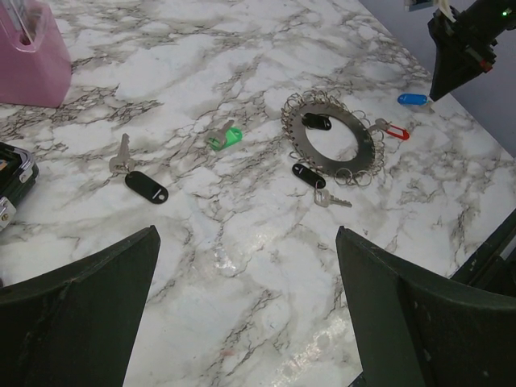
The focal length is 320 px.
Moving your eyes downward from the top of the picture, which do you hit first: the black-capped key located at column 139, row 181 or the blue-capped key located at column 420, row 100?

the blue-capped key

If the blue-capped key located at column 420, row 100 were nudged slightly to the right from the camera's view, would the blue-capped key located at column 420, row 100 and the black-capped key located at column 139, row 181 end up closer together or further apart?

further apart

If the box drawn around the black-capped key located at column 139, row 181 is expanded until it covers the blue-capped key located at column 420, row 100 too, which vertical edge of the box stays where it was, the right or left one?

left

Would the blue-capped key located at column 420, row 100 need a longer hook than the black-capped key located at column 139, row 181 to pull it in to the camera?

yes

